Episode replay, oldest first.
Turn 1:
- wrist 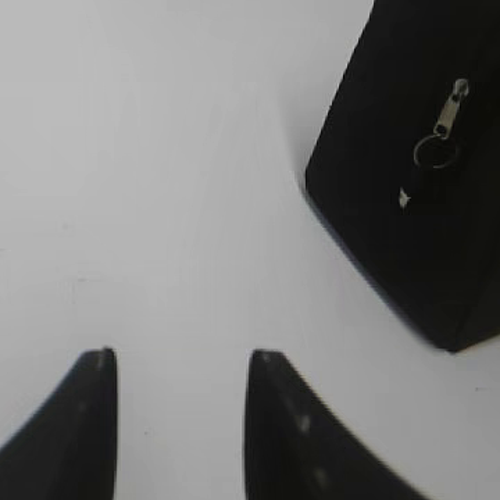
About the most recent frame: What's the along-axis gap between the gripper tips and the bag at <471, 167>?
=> Roughly 0.197 m.
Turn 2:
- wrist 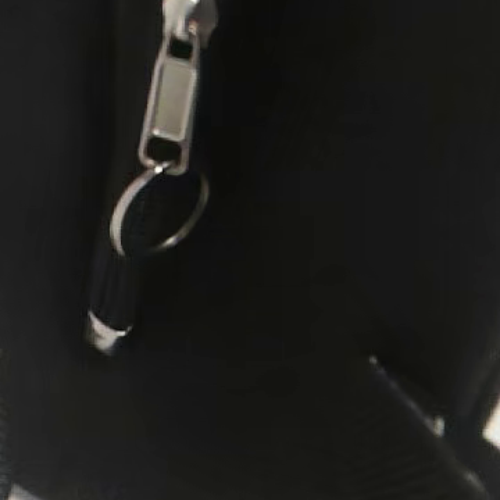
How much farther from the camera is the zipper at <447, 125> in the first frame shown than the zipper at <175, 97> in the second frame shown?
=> 0.196 m.
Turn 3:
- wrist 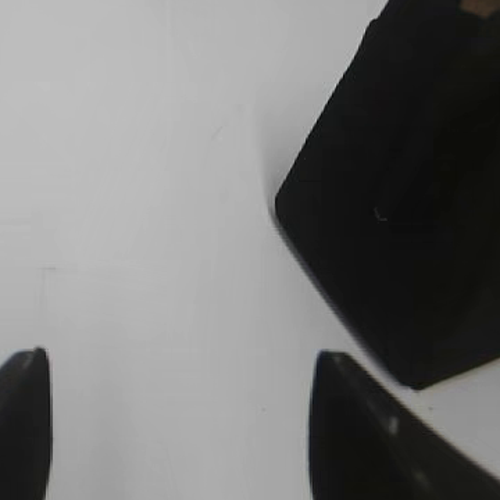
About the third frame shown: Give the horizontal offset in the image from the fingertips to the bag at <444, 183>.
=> Right 0.121 m.
